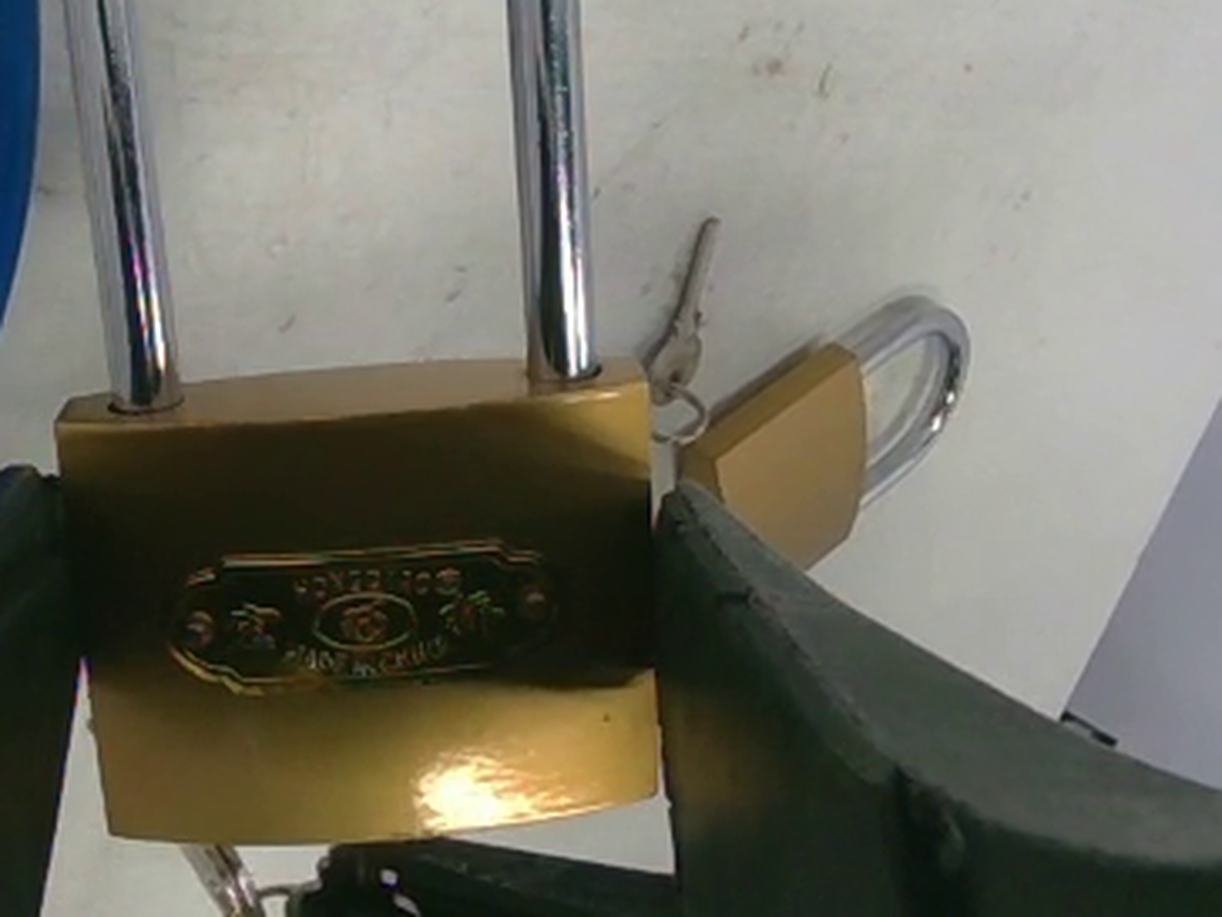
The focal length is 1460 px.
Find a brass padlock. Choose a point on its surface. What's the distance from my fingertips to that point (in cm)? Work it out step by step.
Where the fingertips would meet: at (358, 509), depth ≈ 14.9 cm
Brass padlock: at (360, 535), depth ≈ 13.7 cm
Forward = object depth − fingertip depth = 13.7 − 14.9 = -1.2 cm
Right of the fingertips ≈ 0.1 cm
Down from the fingertips ≈ 0.1 cm
Straight-line distance = √(forward² + right² + down²) = √((-1.2)² + 0.1² + 0.1²) = 1.2 cm
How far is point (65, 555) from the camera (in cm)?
13.7
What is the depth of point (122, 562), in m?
0.138
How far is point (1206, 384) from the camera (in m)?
0.552
